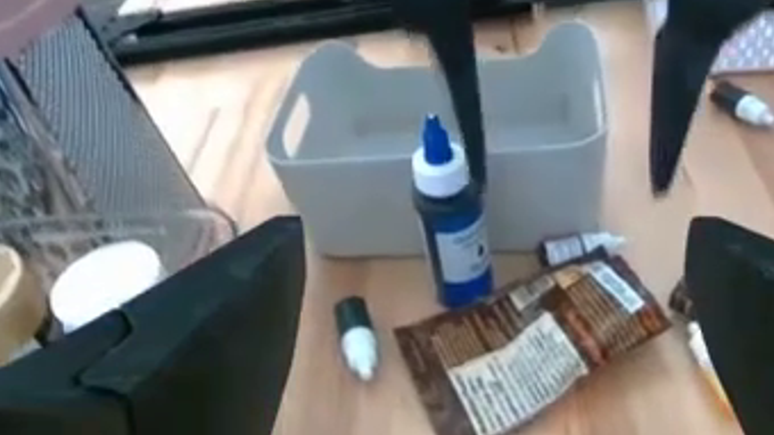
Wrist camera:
How far from the camera would you say the blue bottle at (445, 192) is? Answer in a sentence.
=> From where the picture was taken, the blue bottle at (445, 192) is about 36 centimetres away.
Determine the physical width of the blue bottle at (445, 192). Answer in a sentence.
=> Measured across, the blue bottle at (445, 192) comes to 3 centimetres.
